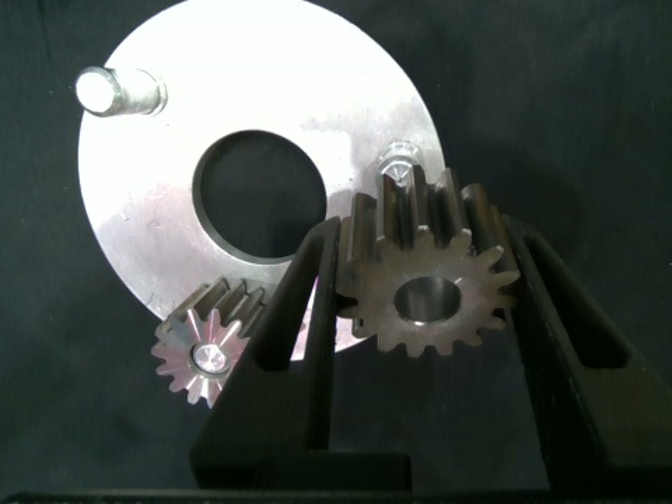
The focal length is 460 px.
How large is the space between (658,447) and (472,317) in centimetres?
4.6

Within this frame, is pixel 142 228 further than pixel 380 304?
Yes

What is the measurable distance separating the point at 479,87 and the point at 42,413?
0.249 meters

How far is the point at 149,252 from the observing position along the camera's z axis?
7.46 inches

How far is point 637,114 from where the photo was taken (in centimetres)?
14.6

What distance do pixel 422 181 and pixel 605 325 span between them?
5.1 centimetres

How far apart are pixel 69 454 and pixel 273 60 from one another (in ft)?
0.721

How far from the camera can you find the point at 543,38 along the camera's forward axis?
0.143m

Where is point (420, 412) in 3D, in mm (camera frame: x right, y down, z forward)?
(38, 72, 201)

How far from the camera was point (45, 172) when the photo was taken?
0.189 meters

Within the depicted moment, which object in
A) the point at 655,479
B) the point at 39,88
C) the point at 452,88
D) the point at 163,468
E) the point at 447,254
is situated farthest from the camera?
the point at 163,468

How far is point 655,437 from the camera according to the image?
61 millimetres

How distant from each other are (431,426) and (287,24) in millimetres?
173

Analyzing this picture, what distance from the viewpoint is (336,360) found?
19.8 cm

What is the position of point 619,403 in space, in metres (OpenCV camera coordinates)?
(0.043, 0.023, 0.065)

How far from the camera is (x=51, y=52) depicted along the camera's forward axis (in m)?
0.172

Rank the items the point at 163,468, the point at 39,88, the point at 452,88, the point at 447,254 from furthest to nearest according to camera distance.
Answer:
the point at 163,468 → the point at 39,88 → the point at 452,88 → the point at 447,254

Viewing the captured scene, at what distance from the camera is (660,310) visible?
0.167 m

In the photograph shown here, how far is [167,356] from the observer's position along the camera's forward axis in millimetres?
170

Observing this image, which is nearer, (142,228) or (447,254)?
(447,254)

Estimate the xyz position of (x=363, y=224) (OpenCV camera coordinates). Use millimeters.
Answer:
(6, -6, 104)

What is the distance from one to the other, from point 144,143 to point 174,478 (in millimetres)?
168

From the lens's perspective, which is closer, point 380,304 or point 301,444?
point 301,444
